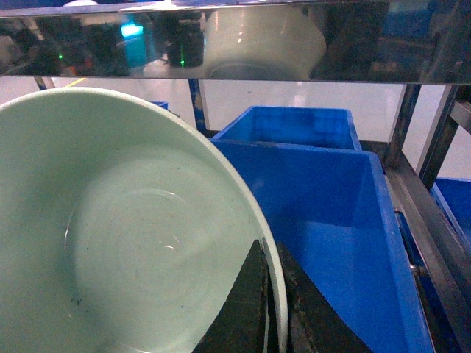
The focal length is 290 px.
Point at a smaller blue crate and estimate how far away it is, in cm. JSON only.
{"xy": [313, 126], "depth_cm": 97.9}
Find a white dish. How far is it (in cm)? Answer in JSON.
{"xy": [131, 224], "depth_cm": 12.1}
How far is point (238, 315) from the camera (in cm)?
6.6
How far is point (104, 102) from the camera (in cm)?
7.9
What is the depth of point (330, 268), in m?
0.520
